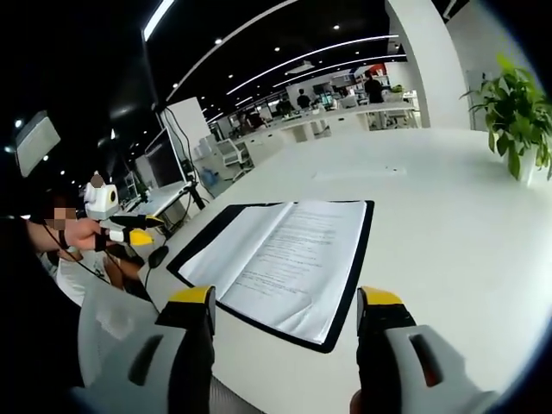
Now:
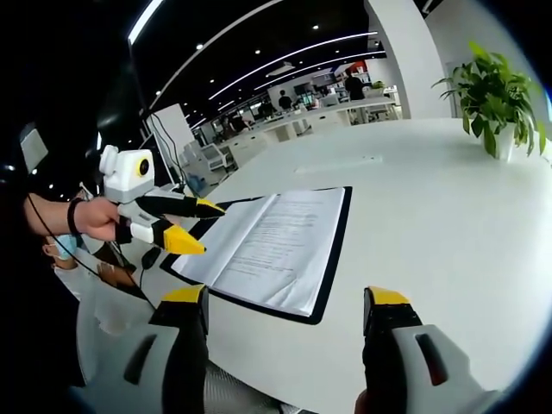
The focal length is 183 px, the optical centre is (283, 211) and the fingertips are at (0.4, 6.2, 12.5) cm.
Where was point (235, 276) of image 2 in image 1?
[245, 292]
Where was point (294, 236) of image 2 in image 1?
[311, 254]
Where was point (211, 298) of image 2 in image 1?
[219, 311]
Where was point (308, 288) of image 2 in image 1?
[323, 316]
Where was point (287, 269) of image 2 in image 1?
[302, 291]
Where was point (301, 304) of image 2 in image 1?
[315, 332]
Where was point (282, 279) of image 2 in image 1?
[296, 303]
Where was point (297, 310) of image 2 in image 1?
[310, 338]
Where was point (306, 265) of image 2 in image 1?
[322, 289]
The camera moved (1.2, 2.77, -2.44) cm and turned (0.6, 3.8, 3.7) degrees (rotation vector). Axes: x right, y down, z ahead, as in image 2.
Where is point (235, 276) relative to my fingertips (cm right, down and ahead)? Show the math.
Match in image 1: (245, 292)
Lens distortion: too large to triangulate
Depth ≈ 28.9 cm
Right of the camera ≈ -8.3 cm
Down from the camera ≈ 11.1 cm
Offset = (right, down, depth) - fingertips = (-8.3, 11.1, 28.9) - (0.4, 6.2, 12.5) = (-8.7, 4.9, 16.4) cm
Between the fingers? no
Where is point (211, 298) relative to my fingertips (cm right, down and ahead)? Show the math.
Match in image 1: (219, 311)
Lens distortion: too large to triangulate
Depth ≈ 27.4 cm
Right of the camera ≈ -12.5 cm
Down from the camera ≈ 15.3 cm
Offset = (right, down, depth) - fingertips = (-12.5, 15.3, 27.4) - (0.4, 6.2, 12.5) = (-12.9, 9.1, 14.9) cm
Between the fingers? no
